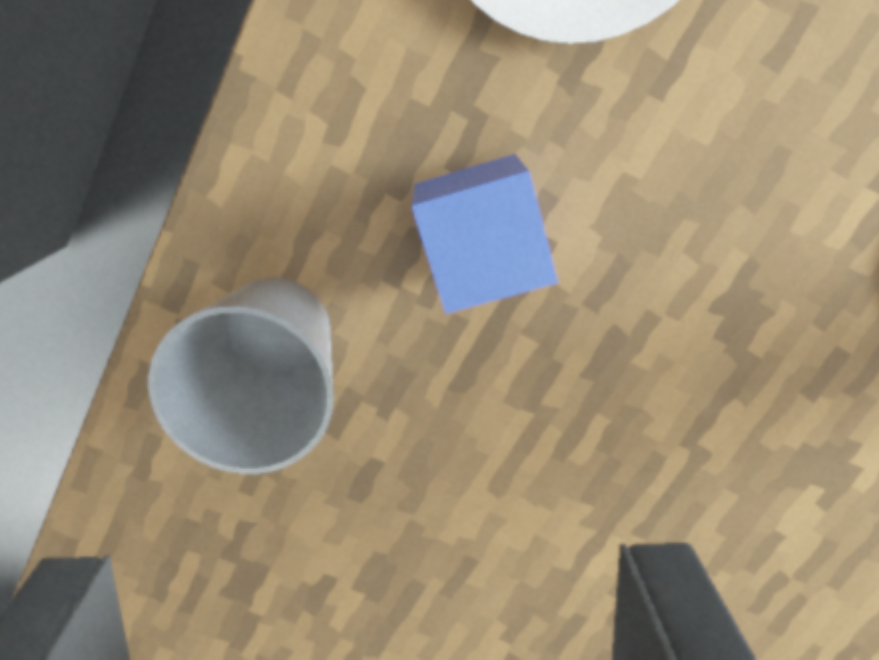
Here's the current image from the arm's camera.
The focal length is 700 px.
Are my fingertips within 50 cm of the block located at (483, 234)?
yes
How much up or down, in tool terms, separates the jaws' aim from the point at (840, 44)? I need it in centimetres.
8.9 cm up
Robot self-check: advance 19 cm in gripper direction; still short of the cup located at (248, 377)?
yes
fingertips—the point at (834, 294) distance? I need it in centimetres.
39.0 cm
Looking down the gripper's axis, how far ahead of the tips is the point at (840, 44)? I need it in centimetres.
29.3 cm
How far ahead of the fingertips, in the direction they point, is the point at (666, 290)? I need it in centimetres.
29.6 cm
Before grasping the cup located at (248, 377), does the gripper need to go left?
yes
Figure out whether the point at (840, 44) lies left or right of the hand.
right
